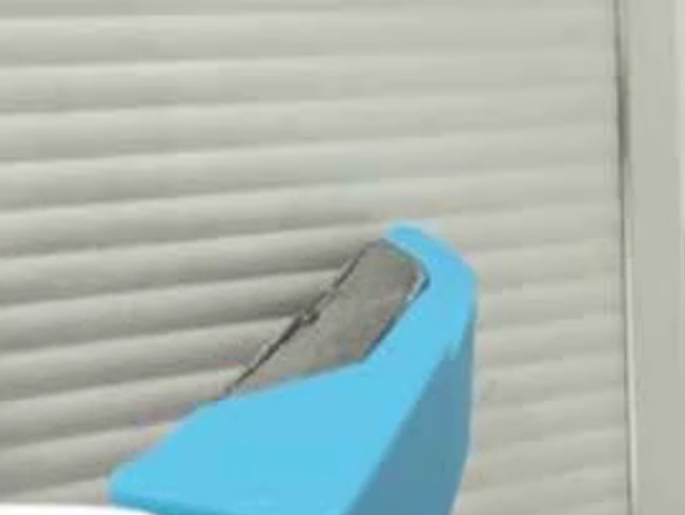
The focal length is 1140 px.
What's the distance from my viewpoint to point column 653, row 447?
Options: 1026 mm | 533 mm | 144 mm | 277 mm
144 mm
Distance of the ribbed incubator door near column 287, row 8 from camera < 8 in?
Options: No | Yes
Yes
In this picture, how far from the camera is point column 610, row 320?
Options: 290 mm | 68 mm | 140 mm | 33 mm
140 mm
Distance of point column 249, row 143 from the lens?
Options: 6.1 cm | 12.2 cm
12.2 cm
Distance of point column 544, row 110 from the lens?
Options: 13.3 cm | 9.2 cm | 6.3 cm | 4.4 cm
13.3 cm
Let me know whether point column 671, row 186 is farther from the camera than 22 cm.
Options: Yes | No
No
